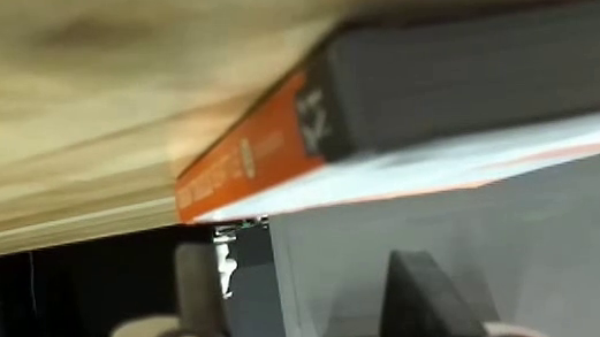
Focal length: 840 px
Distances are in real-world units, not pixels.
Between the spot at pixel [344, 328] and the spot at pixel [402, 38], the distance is 1.44 m.
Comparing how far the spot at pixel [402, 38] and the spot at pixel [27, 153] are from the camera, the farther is the spot at pixel [27, 153].
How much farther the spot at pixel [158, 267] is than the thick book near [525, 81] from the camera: 1.57 m.
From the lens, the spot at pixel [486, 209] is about 1.35 m away.
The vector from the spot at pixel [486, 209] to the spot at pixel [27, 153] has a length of 1.23 m.
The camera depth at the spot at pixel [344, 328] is 1.51 m.
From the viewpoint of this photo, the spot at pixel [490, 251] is 1.35 m away.
